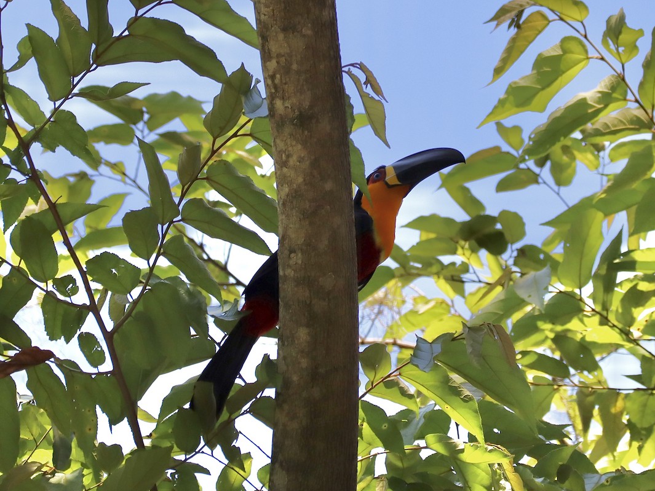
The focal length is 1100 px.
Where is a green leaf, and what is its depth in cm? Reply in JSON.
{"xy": [542, 80], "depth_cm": 122.6}
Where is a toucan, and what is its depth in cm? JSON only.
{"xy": [368, 261], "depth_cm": 136.1}
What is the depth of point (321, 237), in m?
0.928
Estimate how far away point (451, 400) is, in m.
0.972
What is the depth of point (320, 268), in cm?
93.2
